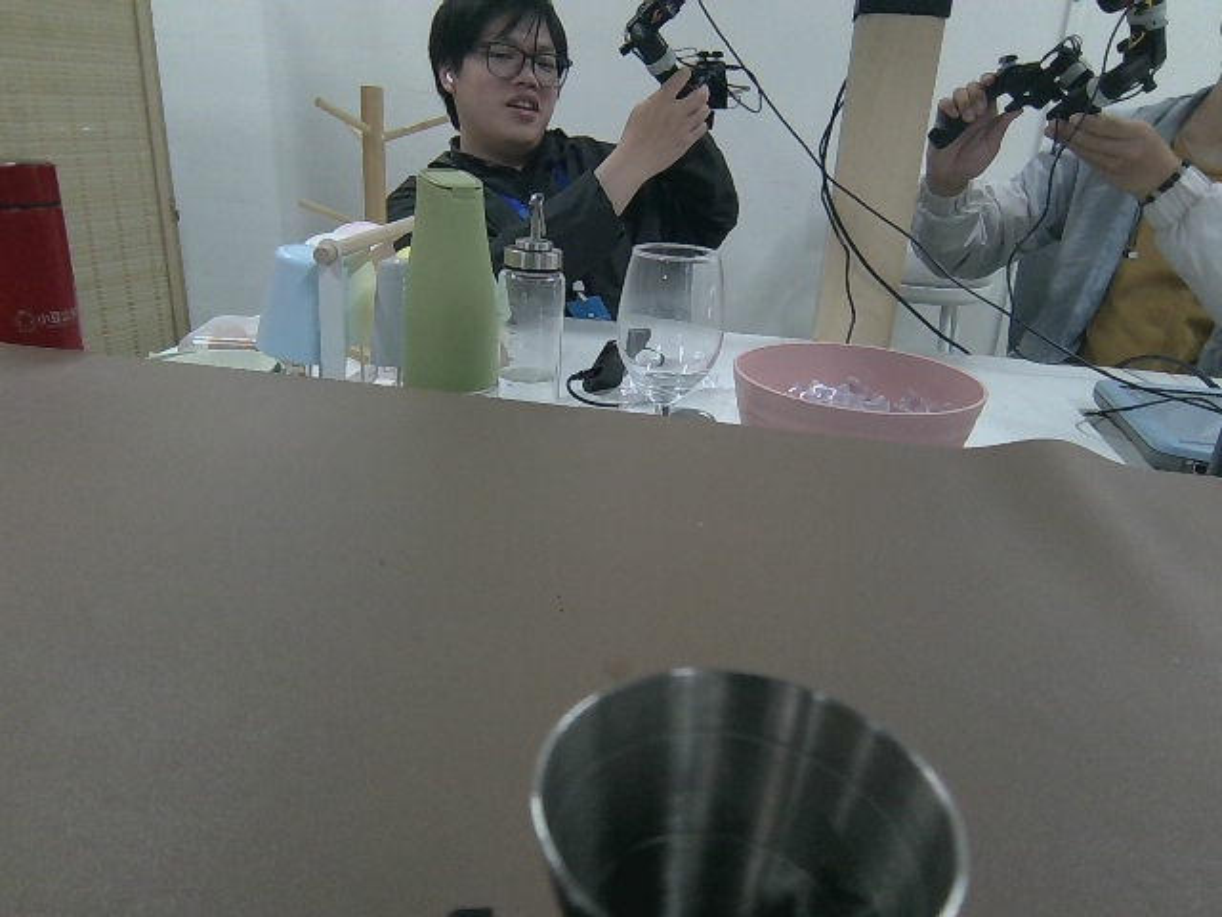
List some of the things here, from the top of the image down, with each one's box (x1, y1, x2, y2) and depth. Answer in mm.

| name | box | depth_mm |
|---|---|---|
| wooden rack | [298, 86, 449, 224] | 985 |
| red thermos | [0, 162, 84, 350] | 646 |
| glass dispenser bottle | [498, 193, 565, 401] | 770 |
| clear wine glass | [617, 243, 724, 416] | 604 |
| light blue cup | [256, 245, 321, 365] | 712 |
| pink bowl | [733, 342, 987, 447] | 761 |
| blue laptop | [1094, 378, 1222, 474] | 828 |

